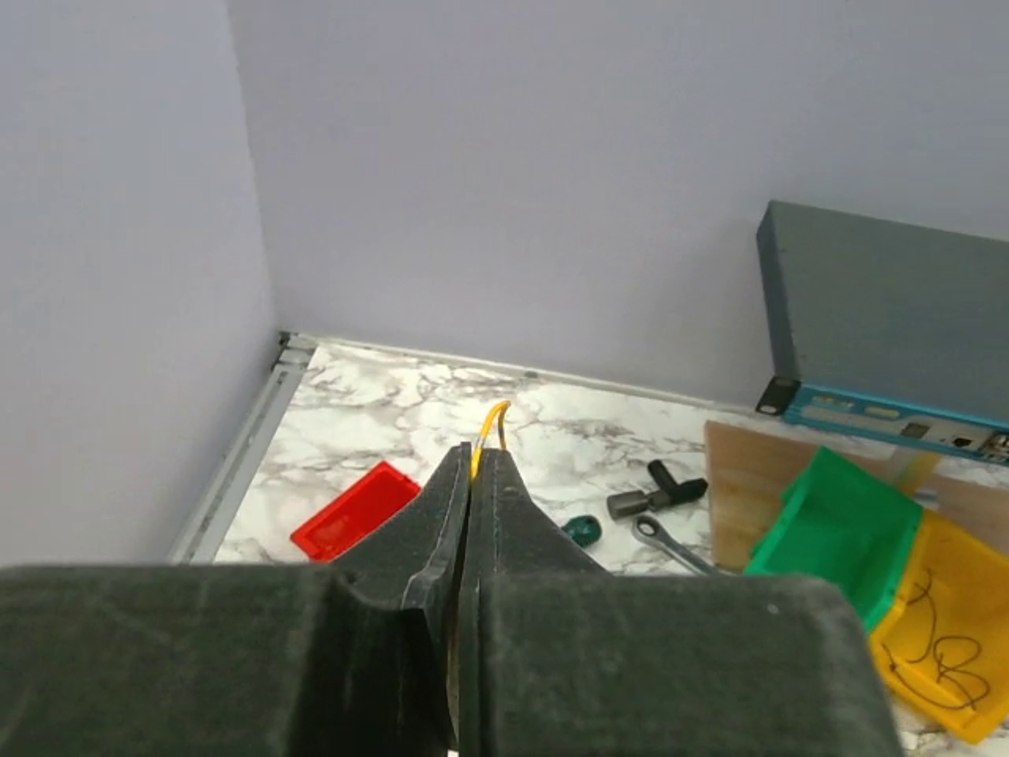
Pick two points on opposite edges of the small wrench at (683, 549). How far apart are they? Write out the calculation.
Actual span: about 9.6 cm
Edges: (634, 522), (713, 566)
Span in the image = sqrt((713 - 634)^2 + (566 - 522)^2) = 90 px
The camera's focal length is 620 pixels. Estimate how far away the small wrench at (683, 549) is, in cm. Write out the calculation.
Depth = focal length * actual span / span in the image = 620 * 9.6 / 90 = 66.1 cm
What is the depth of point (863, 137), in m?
0.615
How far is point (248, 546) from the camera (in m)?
0.618
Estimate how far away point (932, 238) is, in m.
0.626
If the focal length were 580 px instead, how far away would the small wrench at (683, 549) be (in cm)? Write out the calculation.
Depth = focal length * actual span / span in the image = 580 * 9.6 / 90 = 61.9 cm
